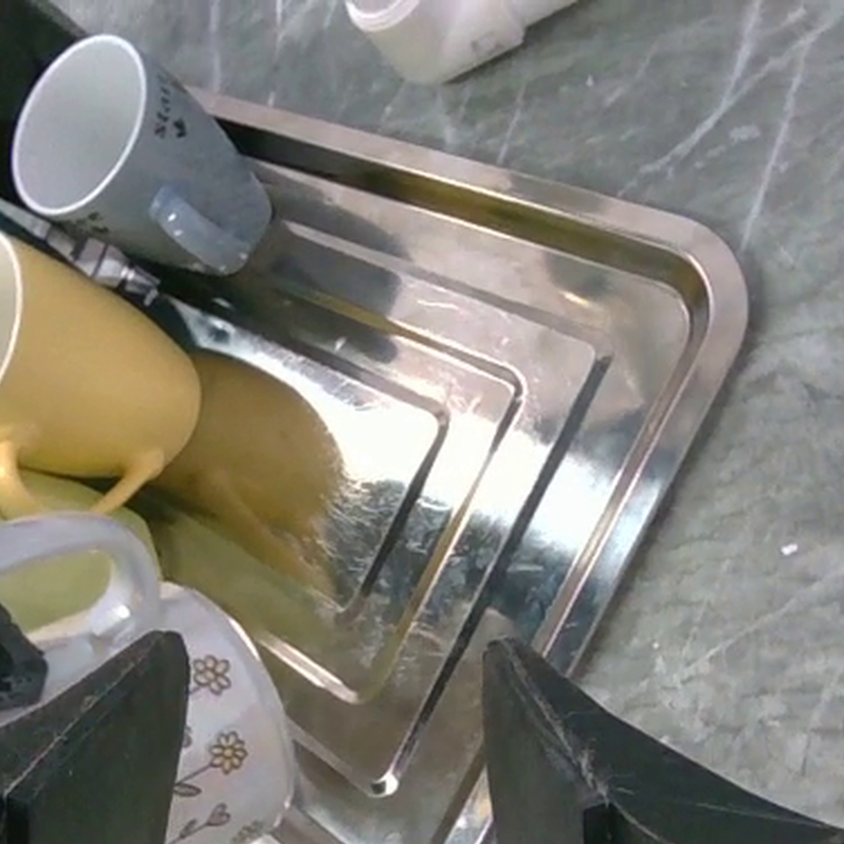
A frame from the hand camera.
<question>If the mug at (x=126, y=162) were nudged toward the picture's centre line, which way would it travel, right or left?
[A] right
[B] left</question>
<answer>A</answer>
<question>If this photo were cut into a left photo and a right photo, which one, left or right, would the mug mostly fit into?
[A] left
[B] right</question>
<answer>A</answer>
